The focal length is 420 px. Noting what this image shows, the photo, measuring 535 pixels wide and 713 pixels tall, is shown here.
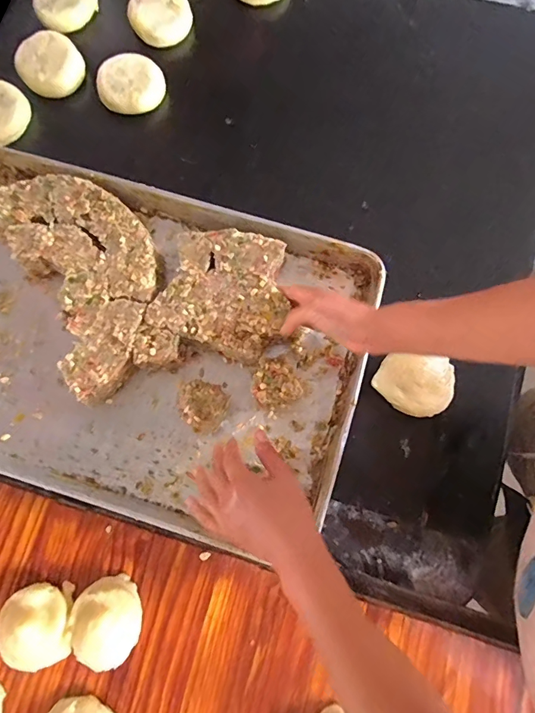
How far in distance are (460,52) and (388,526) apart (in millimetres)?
757

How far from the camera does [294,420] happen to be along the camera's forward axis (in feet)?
1.772

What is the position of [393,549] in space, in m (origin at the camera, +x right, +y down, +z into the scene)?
(0.157, 0.242, 0.529)

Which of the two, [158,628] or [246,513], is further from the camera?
[158,628]

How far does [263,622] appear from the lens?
1.545 ft

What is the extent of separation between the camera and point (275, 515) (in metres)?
0.387

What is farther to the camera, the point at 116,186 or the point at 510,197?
the point at 510,197

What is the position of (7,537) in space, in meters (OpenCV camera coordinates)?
(-0.301, 0.210, 0.490)

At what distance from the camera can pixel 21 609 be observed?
0.450 m

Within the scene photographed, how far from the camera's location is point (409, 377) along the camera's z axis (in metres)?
0.542

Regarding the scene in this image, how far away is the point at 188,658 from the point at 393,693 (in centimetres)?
25.0

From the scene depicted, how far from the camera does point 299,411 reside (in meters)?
0.542

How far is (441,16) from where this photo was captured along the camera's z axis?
706mm

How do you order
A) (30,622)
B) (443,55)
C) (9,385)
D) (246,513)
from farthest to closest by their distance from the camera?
(443,55) > (9,385) > (30,622) > (246,513)

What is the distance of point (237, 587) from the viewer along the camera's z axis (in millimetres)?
480

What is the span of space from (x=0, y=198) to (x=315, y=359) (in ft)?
1.531

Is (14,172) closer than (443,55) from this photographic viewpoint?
Yes

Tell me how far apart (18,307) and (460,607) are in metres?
0.683

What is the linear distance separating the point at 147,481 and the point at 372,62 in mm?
764

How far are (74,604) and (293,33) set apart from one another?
0.912 meters

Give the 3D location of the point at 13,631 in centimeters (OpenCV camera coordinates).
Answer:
(-26.3, 28.5, 43.9)

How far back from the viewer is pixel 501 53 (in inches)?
27.07

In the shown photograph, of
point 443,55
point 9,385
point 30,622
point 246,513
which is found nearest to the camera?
point 246,513
